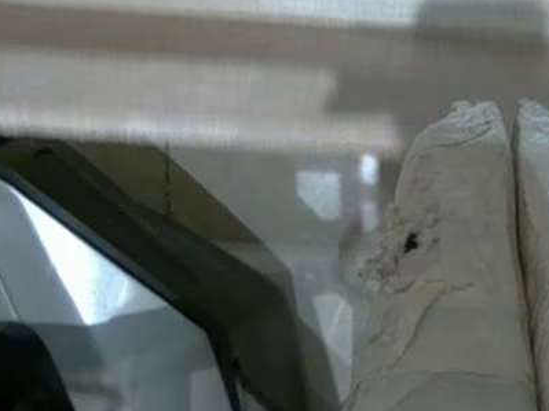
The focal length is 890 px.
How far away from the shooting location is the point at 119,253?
0.52 metres

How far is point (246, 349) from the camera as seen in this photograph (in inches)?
22.72

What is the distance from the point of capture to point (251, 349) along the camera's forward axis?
0.58m

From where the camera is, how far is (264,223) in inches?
27.64

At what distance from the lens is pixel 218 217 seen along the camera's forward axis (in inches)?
27.69

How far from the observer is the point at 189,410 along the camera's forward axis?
54.7cm

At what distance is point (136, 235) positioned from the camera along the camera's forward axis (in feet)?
1.84

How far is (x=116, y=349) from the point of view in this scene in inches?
20.92

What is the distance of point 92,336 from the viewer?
1.733 ft
